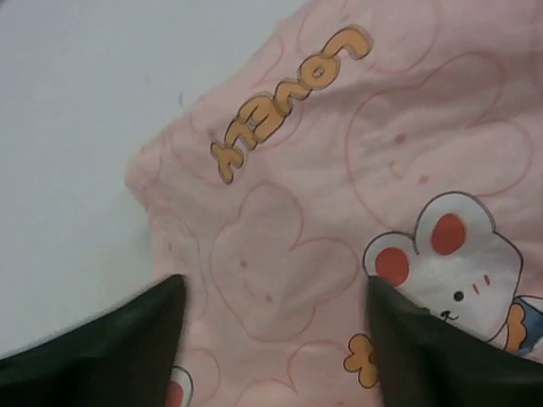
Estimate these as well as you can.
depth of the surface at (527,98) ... 6.6 inches
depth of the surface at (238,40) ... 13.1 inches
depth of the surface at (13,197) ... 14.1 inches
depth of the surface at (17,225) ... 13.8 inches
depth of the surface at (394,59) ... 6.7 inches
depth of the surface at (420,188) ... 6.8 inches
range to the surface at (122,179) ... 13.0 inches
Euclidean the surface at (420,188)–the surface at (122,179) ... 9.0 inches
